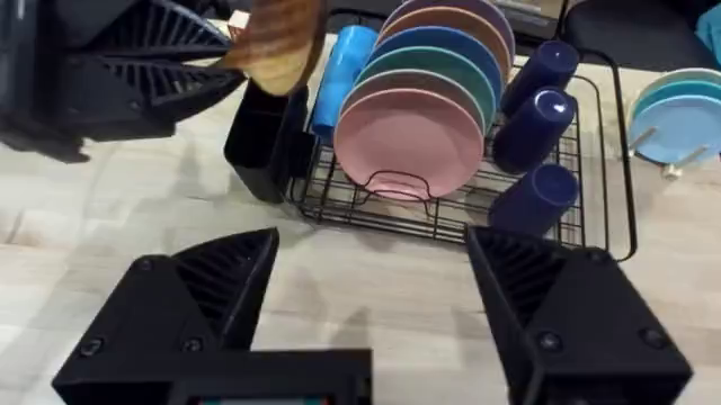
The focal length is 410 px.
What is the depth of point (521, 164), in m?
0.553
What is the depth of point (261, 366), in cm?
9.8
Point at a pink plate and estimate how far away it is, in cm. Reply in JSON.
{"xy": [409, 136], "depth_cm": 49.0}
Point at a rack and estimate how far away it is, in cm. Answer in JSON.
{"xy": [331, 200], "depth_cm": 55.1}
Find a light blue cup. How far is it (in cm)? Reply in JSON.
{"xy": [356, 37], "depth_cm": 55.3}
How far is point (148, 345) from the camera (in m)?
0.108
